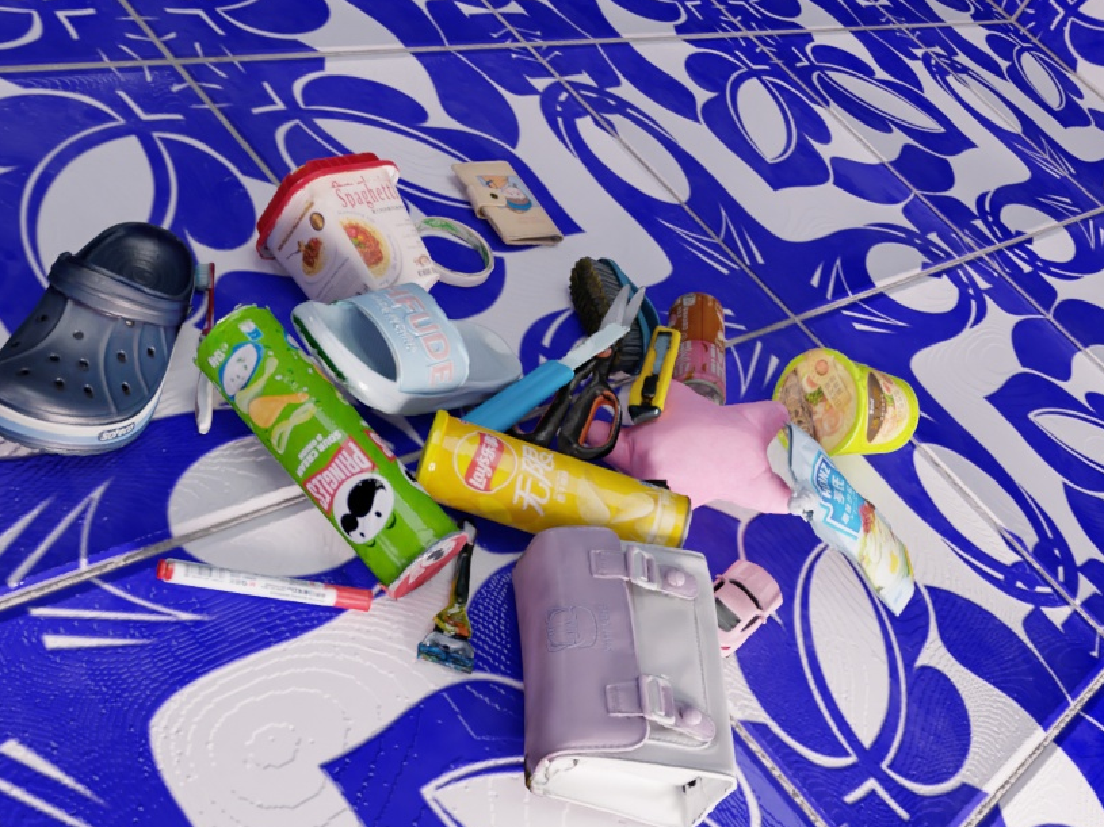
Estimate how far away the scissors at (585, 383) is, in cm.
111.4
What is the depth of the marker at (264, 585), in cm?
84.9
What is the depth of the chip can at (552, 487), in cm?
97.6
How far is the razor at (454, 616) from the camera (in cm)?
92.3
